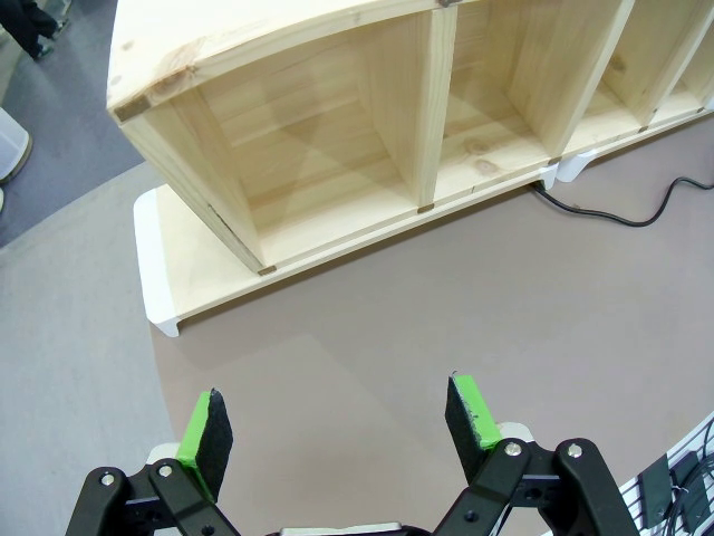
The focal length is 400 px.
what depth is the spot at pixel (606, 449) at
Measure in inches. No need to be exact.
15 in
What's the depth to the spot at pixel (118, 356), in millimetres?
1373 mm
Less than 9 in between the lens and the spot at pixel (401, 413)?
no
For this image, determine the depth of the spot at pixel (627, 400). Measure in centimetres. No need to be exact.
41 cm
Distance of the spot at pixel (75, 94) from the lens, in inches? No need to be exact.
74 in
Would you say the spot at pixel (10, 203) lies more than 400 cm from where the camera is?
no
